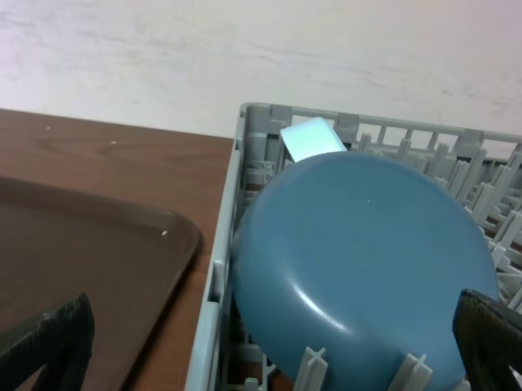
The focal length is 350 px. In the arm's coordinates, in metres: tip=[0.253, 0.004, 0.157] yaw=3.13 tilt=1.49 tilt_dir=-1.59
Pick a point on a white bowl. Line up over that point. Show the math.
White bowl: at (310, 138)
Where the gripper would land: below the picture
Error right in the picture ≈ 0.037 m
Error up in the picture ≈ 0.258 m
Picture right, in the arm's axes = (cos(yaw), sin(yaw)) = (cos(3.13), sin(3.13)) = (-1.000, 0.012)
Picture up, in the arm's axes = (-sin(yaw), cos(yaw)) = (-0.012, -1.000)
Move = error right · picture right + error up · picture up = 0.037 · (-1.000, 0.012) + 0.258 · (-0.012, -1.000) = (-0.040, -0.258) m
Goal = tip + move = (0.253, 0.004) + (-0.040, -0.258) = (0.213, -0.254) m
Distance to move = √((-0.040)² + (-0.258)²) = 0.261 m
Lined up before moving (within 0.02 m)? 0.261 ≥ 0.02, so no
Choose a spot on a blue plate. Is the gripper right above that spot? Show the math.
Blue plate: at (367, 270)
Where the gripper would land: below the picture
Error right in the picture ≈ 0.061 m
Error up in the picture ≈ 0.095 m
Picture right, in the arm's axes = (cos(yaw), sin(yaw)) = (cos(3.13), sin(3.13)) = (-1.000, 0.012)
Picture up, in the arm's axes = (-sin(yaw), cos(yaw)) = (-0.012, -1.000)
Move = error right · picture right + error up · picture up = 0.061 · (-1.000, 0.012) + 0.095 · (-0.012, -1.000) = (-0.062, -0.094) m
Goal = tip + move = (0.253, 0.004) + (-0.062, -0.094) = (0.191, -0.090) m
Distance to move = √((-0.062)² + (-0.094)²) = 0.113 m
Lined up (within 0.02 m)? 0.113 ≥ 0.02, so no
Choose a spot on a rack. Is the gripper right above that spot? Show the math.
Rack: at (256, 117)
Where the gripper would land: below the picture
Error right in the picture ≈ -0.021 m
Error up in the picture ≈ 0.408 m
Picture right, in the arm's axes = (cos(yaw), sin(yaw)) = (cos(3.13), sin(3.13)) = (-1.000, 0.012)
Picture up, in the arm's axes = (-sin(yaw), cos(yaw)) = (-0.012, -1.000)
Move = error right · picture right + error up · picture up = -0.021 · (-1.000, 0.012) + 0.408 · (-0.012, -1.000) = (0.016, -0.408) m
Goal = tip + move = (0.253, 0.004) + (0.016, -0.408) = (0.269, -0.404) m
Distance to move = √(0.016² + (-0.408)²) = 0.408 m
Lined up (within 0.02 m)? 0.408 ≥ 0.02, so no
